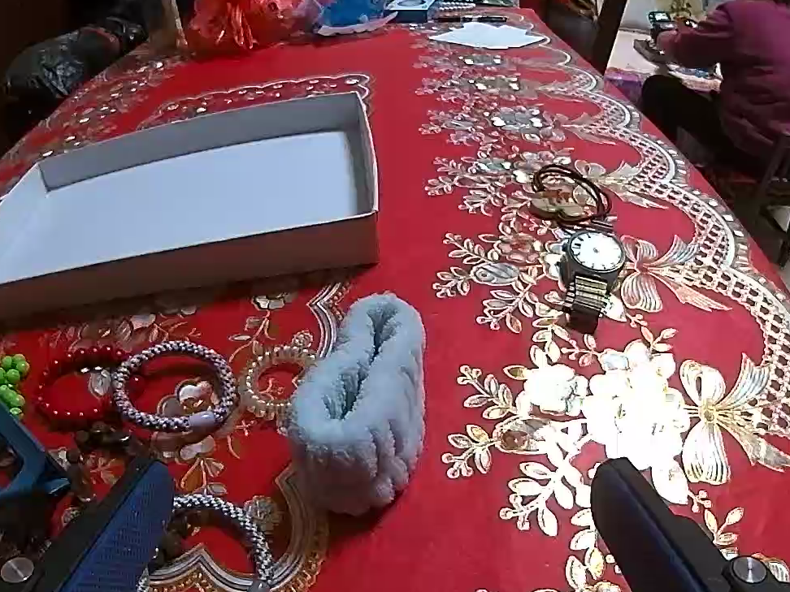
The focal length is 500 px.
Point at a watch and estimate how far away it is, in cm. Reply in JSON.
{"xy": [593, 261], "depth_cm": 25.6}
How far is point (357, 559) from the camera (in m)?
0.17
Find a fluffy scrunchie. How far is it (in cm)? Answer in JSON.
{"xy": [353, 430], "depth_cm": 15.6}
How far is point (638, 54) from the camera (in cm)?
168.0
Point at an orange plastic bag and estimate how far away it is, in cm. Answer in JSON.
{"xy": [245, 12], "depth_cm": 69.2}
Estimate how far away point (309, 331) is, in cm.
25.6
